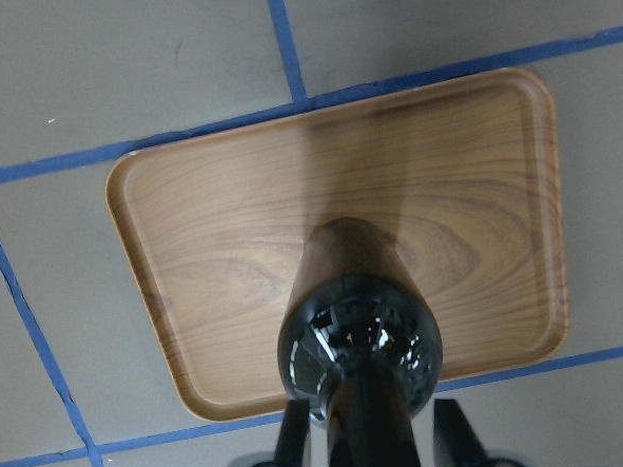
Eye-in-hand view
Taken left-right from the claw, the tray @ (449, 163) is located 6.8 centimetres right.
The approach depth from the fingertips to the tray is about 19.1 centimetres.
For pointing at the tray, the required shift in the wrist image is up.
